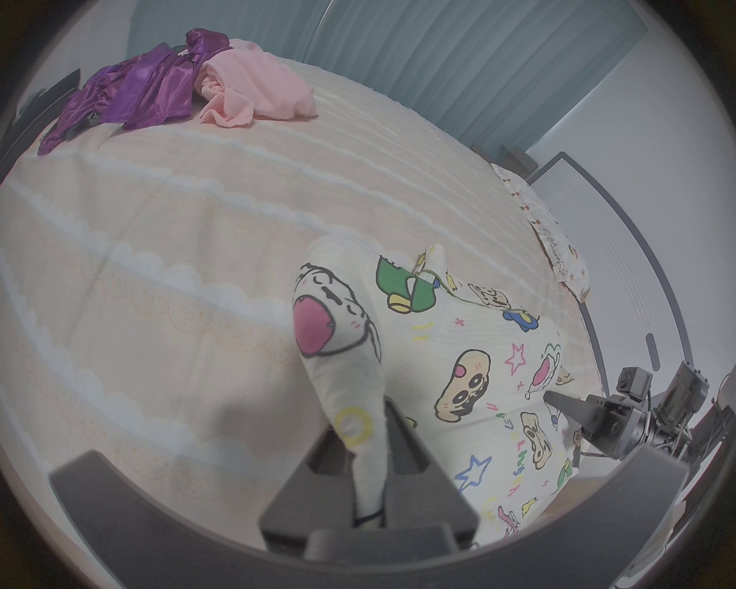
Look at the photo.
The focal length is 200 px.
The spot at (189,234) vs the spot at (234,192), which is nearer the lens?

spot at (189,234)

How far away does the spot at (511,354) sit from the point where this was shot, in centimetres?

11.6

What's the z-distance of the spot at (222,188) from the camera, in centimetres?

12.3

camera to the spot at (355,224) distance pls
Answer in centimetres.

16.5

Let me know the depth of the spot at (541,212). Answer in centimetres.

62.2

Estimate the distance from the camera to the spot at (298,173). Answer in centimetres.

16.7

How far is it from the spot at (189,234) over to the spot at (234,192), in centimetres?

5.1

